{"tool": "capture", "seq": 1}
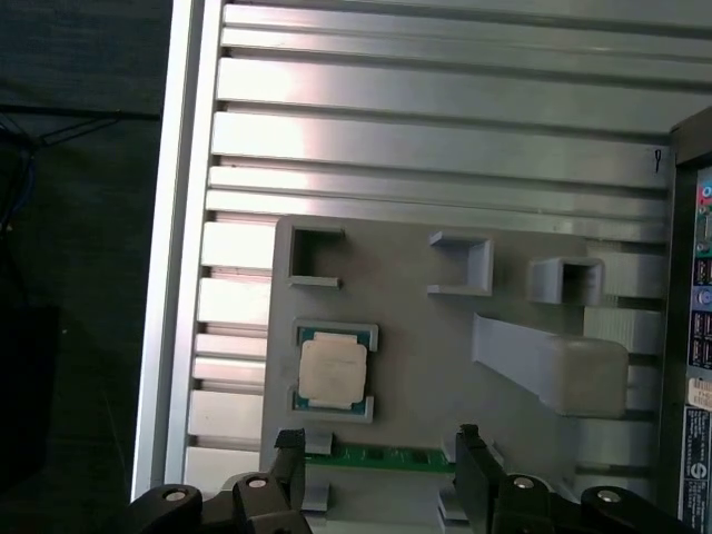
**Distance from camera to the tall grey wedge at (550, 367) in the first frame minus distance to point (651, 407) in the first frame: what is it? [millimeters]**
Estimated -138 mm.

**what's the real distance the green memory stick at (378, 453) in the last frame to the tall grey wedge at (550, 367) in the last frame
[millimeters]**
They're about 160 mm apart.

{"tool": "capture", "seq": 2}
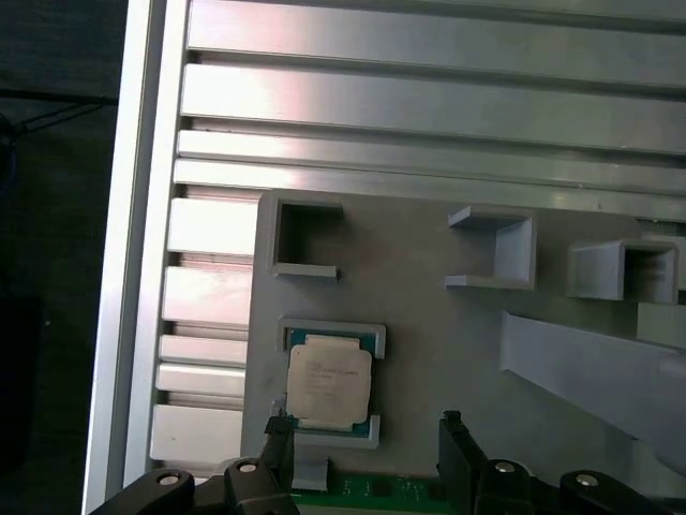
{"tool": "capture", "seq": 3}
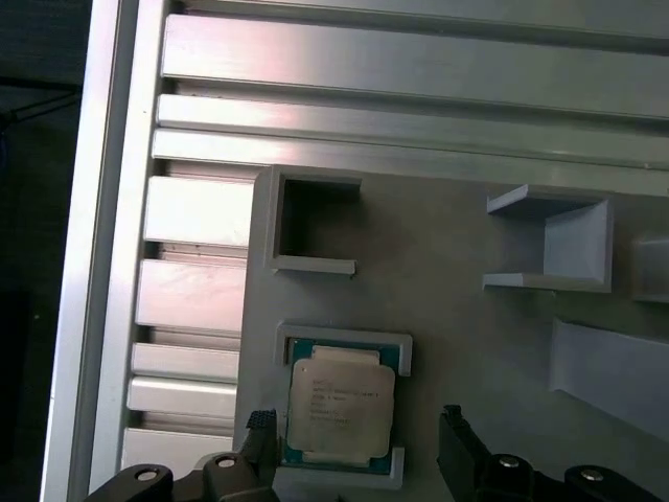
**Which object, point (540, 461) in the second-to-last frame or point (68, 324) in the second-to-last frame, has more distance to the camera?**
Farther: point (68, 324) in the second-to-last frame

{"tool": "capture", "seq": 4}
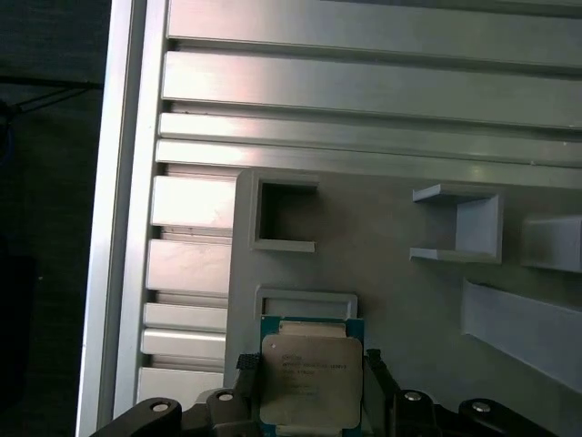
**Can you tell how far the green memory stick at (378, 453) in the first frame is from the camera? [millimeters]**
It's roughly 294 mm from the lens.

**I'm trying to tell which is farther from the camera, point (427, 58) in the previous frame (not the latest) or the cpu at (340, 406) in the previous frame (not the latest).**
Point (427, 58) in the previous frame (not the latest) is the more distant one.

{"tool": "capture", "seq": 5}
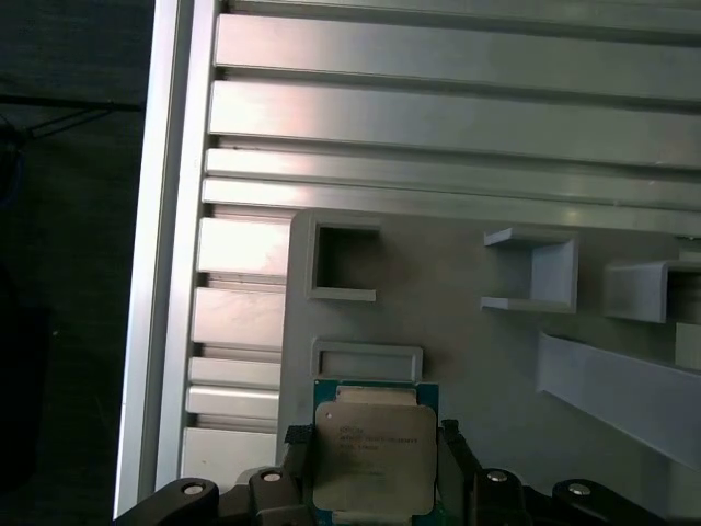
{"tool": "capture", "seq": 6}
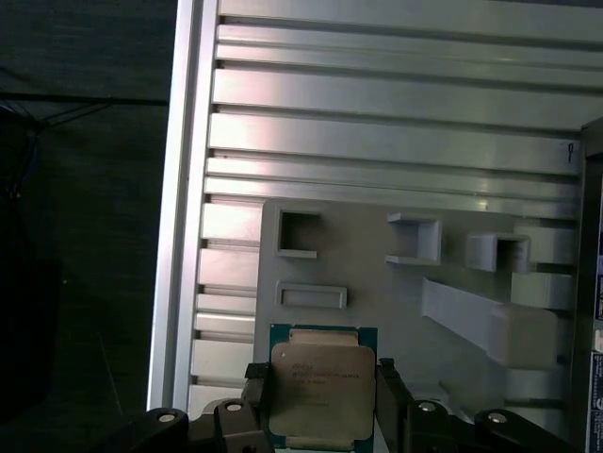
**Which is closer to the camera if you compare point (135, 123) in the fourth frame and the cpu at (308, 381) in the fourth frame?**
The cpu at (308, 381) in the fourth frame.

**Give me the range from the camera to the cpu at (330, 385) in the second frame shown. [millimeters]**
The depth is 222 mm.

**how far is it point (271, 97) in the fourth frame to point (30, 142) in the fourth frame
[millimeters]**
The distance is about 1173 mm.

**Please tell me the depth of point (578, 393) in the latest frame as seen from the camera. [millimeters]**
About 309 mm from the camera.

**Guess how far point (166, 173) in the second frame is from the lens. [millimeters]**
Estimated at 248 mm.

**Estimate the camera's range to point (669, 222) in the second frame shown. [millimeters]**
About 247 mm.

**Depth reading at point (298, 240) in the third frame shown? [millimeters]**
It's roughly 187 mm from the lens.

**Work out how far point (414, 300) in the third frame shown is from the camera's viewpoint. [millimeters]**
Somewhere near 189 mm.

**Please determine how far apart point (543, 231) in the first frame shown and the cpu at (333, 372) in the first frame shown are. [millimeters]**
~175 mm

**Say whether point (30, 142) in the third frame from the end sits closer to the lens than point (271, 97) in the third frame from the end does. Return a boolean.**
false

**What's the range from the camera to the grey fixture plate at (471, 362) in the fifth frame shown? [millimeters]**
Somewhere near 239 mm.

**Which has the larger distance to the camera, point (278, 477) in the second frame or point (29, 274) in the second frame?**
Point (29, 274) in the second frame.

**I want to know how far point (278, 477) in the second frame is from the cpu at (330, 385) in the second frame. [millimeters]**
About 114 mm apart.

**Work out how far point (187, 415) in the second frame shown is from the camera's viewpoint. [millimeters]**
Around 244 mm.

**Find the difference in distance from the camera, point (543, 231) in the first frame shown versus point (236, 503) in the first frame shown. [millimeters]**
My estimate is 207 mm.

